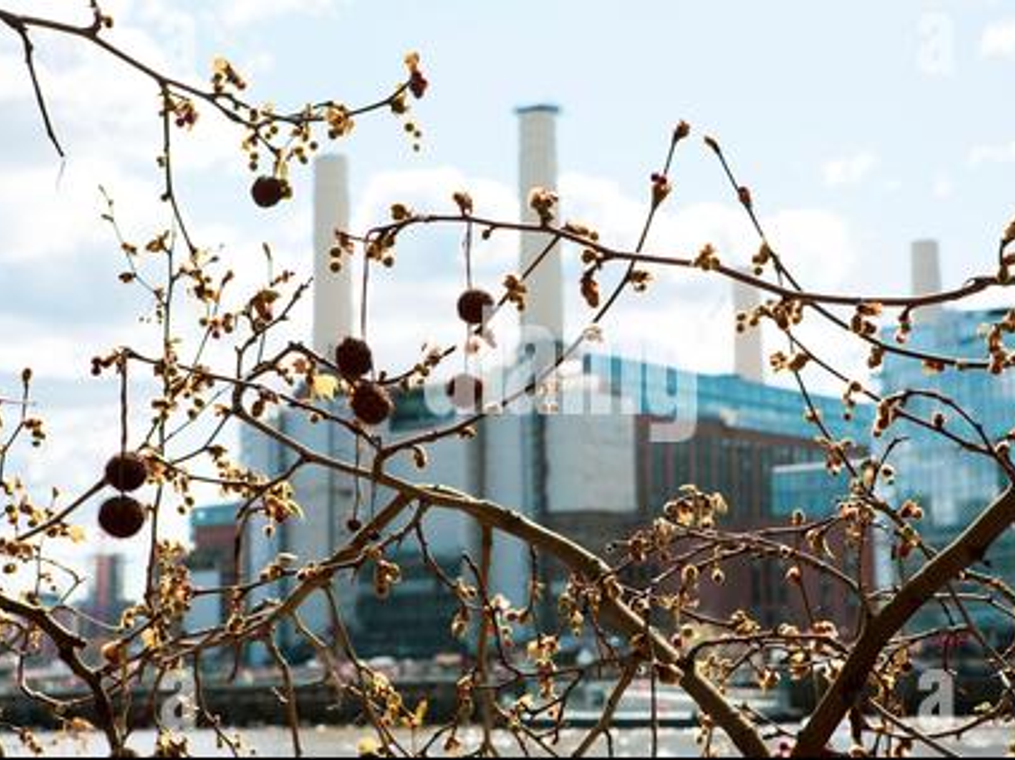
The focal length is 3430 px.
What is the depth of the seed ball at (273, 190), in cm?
246.7
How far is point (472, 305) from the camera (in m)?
2.37
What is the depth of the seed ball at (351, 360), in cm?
227.0
